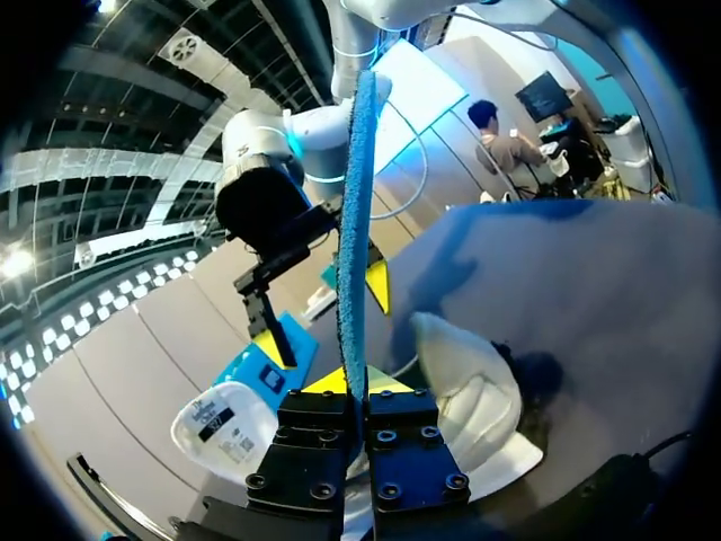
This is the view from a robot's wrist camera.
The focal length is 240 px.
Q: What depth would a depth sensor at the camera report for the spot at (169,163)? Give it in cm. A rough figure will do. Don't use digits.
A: Three hundred seventy-eight centimetres
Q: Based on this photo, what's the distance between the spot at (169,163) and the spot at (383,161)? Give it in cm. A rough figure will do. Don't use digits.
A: Five hundred thirty centimetres
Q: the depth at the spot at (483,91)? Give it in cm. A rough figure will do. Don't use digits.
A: One hundred fifty centimetres
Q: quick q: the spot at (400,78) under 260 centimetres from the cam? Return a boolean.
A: True
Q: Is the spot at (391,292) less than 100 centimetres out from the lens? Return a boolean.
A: True
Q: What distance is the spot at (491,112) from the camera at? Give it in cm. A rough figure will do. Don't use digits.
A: One hundred twenty-three centimetres
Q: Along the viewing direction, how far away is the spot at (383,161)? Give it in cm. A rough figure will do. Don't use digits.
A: One hundred seventy-seven centimetres
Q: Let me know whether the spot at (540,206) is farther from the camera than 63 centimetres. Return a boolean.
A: False
